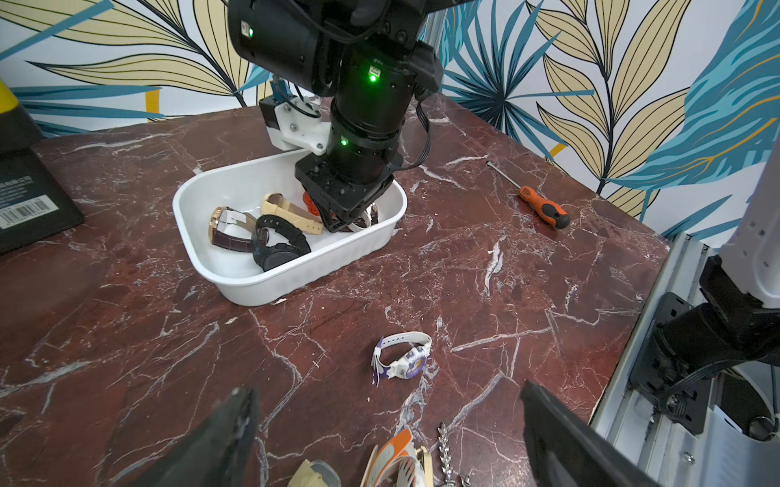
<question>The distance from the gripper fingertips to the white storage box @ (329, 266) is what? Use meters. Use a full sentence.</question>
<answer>Measured at the fingertips, my distance to the white storage box @ (329, 266) is 0.233 m.</answer>
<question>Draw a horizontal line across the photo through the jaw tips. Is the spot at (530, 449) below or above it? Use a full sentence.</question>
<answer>In the photo, the spot at (530, 449) is below the jaw tips.</answer>
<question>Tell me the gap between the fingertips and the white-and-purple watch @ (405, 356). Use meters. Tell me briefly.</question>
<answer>Distance from the fingertips to the white-and-purple watch @ (405, 356): 0.177 m.</answer>
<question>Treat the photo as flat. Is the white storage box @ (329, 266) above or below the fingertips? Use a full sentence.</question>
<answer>The white storage box @ (329, 266) appears above the fingertips in the photo.</answer>
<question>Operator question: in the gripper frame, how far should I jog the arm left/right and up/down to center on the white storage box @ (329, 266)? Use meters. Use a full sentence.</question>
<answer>The alignment correction needed for the white storage box @ (329, 266) in the gripper's own frame is 0.070 m left and 0.078 m down.</answer>
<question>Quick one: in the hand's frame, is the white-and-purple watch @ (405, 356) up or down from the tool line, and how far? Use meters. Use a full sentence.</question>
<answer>The gripper's vertical error to the white-and-purple watch @ (405, 356), expressed in its own frame, is 0.123 m down.</answer>
